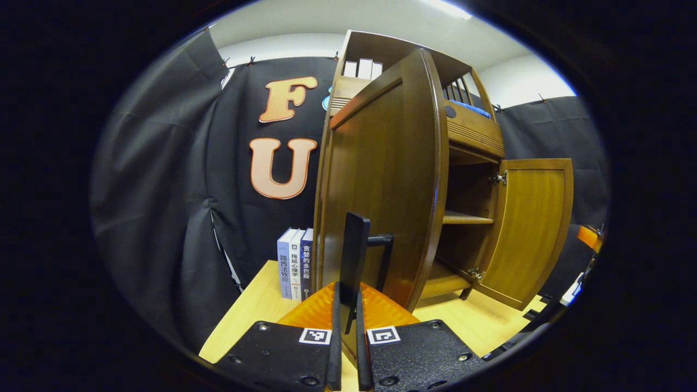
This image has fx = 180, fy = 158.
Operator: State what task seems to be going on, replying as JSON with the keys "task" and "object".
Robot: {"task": "opening or closing a cabinet door", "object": "wooden cabinet"}
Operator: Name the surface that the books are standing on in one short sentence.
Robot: The books are standing on a light wood tabletop.
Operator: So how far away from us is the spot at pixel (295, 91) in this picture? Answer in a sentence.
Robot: The picture puts the spot at pixel (295, 91) at a depth of 698 millimetres.
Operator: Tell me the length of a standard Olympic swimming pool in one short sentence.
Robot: A standard Olympic swimming pool is 50 metres long.
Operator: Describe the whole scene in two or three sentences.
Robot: A fisheye view shows a brown wooden cabinet with open doors standing on a light wood surface, with a few upright books to its left. Black fabric hangs behind it, with large decorative letters F and U on the left side. A black gripper with orange parts and square black-and-white markers reaches in from the bottom.
